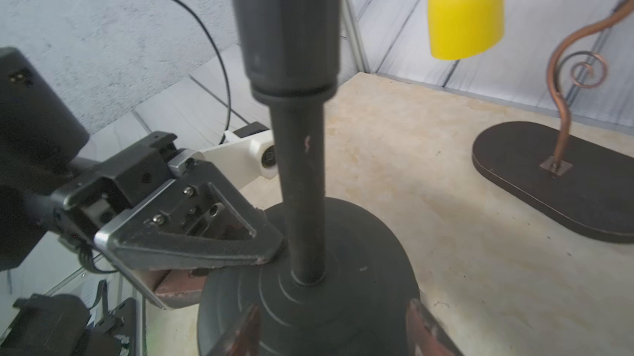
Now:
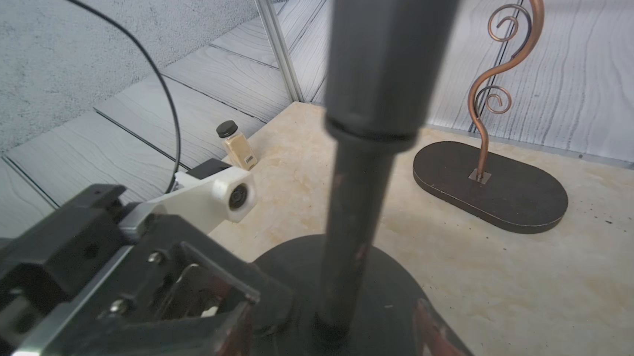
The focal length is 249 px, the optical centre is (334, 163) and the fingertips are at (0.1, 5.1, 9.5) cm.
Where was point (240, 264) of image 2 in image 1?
[248, 207]
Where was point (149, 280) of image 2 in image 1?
[180, 205]
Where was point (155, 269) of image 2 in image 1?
[186, 199]
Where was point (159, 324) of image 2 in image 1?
[180, 236]
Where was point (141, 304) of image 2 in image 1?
[173, 221]
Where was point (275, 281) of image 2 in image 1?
[271, 226]
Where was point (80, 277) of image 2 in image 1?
[138, 194]
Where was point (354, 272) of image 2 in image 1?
[311, 224]
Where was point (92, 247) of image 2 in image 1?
[147, 175]
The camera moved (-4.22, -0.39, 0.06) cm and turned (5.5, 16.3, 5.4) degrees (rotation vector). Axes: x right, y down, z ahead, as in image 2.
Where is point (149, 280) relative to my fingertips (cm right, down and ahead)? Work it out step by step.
Same point in image 1: (180, 205)
Lens distortion: small
With the camera's turn undone = (180, 205) rotated by (-5.5, -16.3, -5.4) degrees = (58, 268)
Parallax in x = 58 - 149 = -91 px
Pixels from centre = 58 - 334 = -276 px
Depth = (focal length * move right - pixels from centre * move ahead) / parallax = (249 * (-4.22) - (-276) * 0.06) / (-91) = (-1050.78 - (-16.56)) / (-91) = -1034.22 / (-91) = 11.4 cm
Right of the camera: about -8.5 cm
Down from the camera: about 4.9 cm
From the fingertips = (right, down, depth) - fingertips = (-8.5, 4.9, 11.4) - (0.1, 5.1, 9.5) = (-8.6, -0.2, 1.9) cm
Between the fingers? no
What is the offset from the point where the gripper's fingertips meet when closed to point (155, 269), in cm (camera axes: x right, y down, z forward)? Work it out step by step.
Same point in image 1: (186, 199)
Lens distortion: small
With the camera's turn undone = (186, 199) rotated by (-5.5, -16.3, -5.4) degrees = (68, 259)
Parallax in x = 68 - 155 = -87 px
Pixels from centre = 68 - 334 = -266 px
Depth = (focal length * move right - pixels from centre * move ahead) / parallax = (249 * (-4.22) - (-266) * 0.06) / (-87) = (-1050.78 - (-15.96)) / (-87) = -1034.82 / (-87) = 11.9 cm
Right of the camera: about -8.6 cm
Down from the camera: about 4.6 cm
From the fingertips = (right, down, depth) - fingertips = (-8.6, 4.6, 11.9) - (0.1, 5.1, 9.5) = (-8.7, -0.5, 2.4) cm
Between the fingers? no
